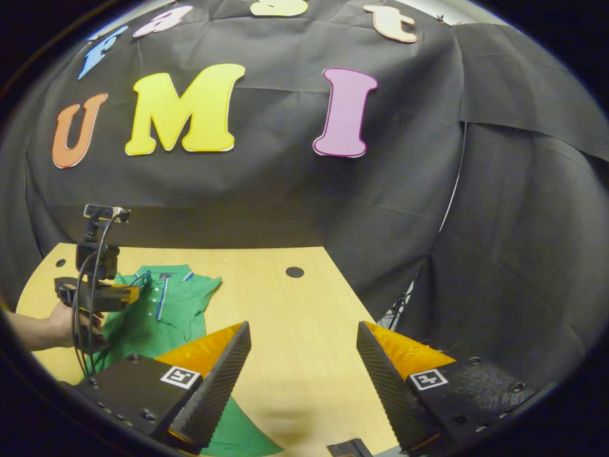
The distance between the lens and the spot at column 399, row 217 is six hundred seventy-four millimetres.
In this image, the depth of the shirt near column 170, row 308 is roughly three hundred ninety-four millimetres.
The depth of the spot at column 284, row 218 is six hundred sixty-six millimetres.
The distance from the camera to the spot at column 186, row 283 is four hundred eighty-four millimetres.
